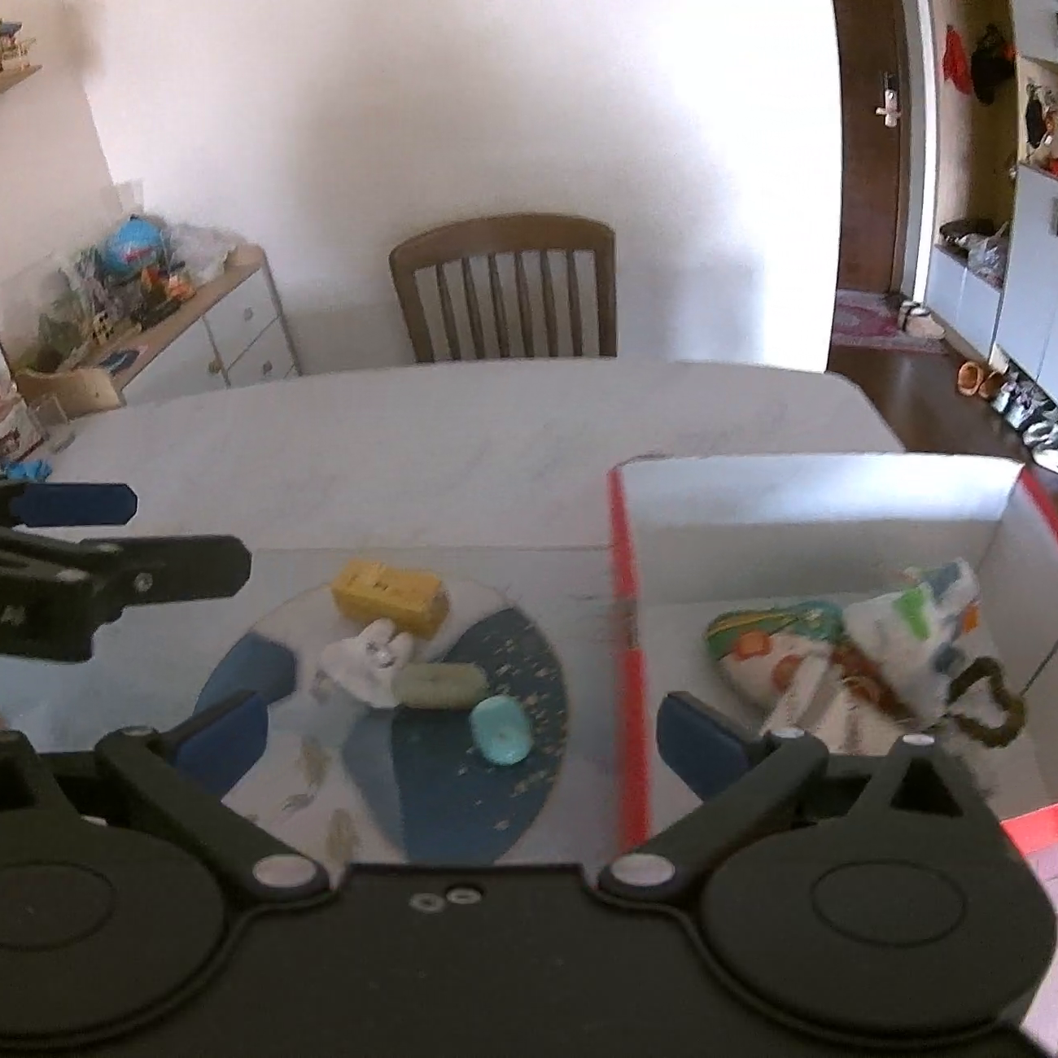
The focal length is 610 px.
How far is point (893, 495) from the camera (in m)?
0.296
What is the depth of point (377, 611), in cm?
38.8
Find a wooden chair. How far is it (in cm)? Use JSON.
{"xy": [504, 286], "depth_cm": 117.9}
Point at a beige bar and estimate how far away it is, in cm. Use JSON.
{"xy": [439, 686], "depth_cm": 33.9}
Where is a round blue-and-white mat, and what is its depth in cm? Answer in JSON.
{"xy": [471, 798], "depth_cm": 30.5}
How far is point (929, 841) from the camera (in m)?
0.051
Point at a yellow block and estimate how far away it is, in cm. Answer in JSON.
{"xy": [390, 595], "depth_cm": 38.1}
